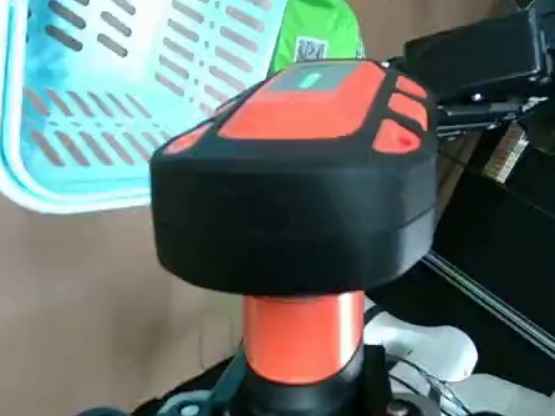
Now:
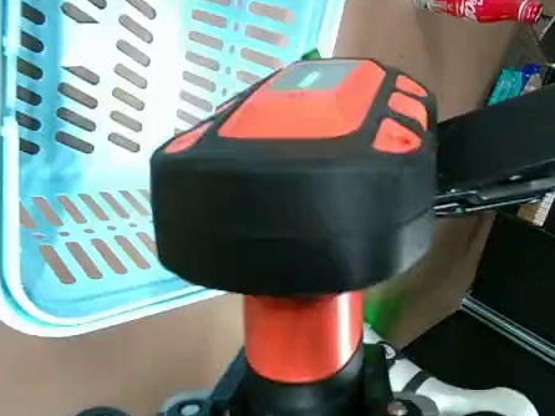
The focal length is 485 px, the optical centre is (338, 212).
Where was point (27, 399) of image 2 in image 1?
[2, 286]
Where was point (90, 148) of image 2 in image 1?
[79, 46]
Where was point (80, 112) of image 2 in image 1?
[71, 8]
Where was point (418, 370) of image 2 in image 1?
[373, 305]
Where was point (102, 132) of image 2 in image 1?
[92, 31]
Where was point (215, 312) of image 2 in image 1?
hidden
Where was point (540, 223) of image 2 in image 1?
[502, 180]
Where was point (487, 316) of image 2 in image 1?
[442, 266]
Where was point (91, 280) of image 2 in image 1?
[81, 167]
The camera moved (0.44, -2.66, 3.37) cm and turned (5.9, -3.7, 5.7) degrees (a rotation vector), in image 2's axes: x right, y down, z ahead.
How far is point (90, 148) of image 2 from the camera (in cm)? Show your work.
Match in image 1: (79, 46)
Lens distortion: small
Corrected for the turn = (79, 46) rotated by (-5.9, 3.7, -5.7) degrees = (112, 128)
Disparity in x = 112 - 90 = 22 px
Pixels from centre = 112 - 338 = -226 px
Depth = (focal length × move right - pixels from centre × move ahead) / disparity = (485 × 0.44 - (-226) × 3.37) / 22 = (213.4 - (-761.62)) / 22 = 975.02 / 22 = 44.3 cm
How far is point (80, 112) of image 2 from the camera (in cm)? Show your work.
Match in image 1: (71, 8)
Lens distortion: small
Corrected for the turn = (71, 8) rotated by (-5.9, 3.7, -5.7) degrees = (103, 94)
Disparity in x = 103 - 80 = 23 px
Pixels from centre = 103 - 338 = -235 px
Depth = (focal length × move right - pixels from centre × move ahead) / disparity = (485 × 0.44 - (-235) × 3.37) / 23 = (213.4 - (-791.95)) / 23 = 1005.35 / 23 = 43.7 cm
